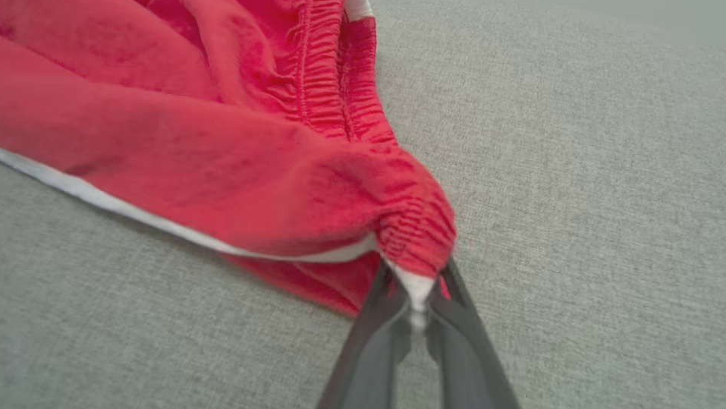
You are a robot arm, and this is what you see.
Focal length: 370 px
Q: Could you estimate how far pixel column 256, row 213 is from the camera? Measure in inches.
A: 5.0 in.
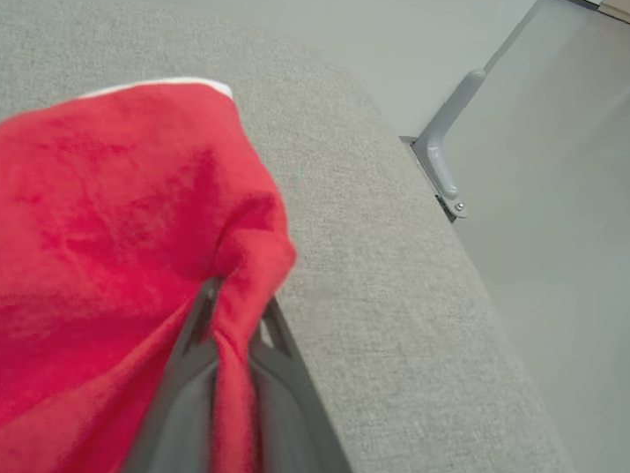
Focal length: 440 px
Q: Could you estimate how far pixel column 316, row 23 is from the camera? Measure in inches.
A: 26.4 in.
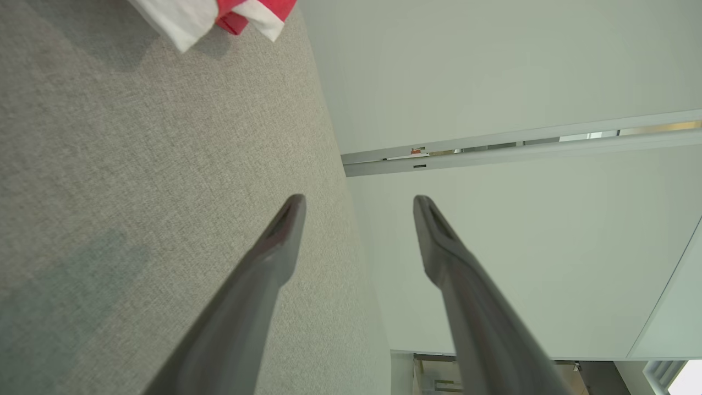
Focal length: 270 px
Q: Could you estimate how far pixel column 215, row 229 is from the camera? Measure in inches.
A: 6.9 in.
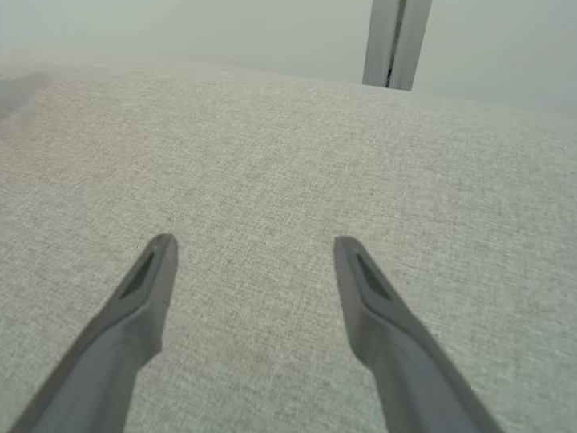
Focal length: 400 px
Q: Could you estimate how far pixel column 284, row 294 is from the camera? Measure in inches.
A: 6.5 in.
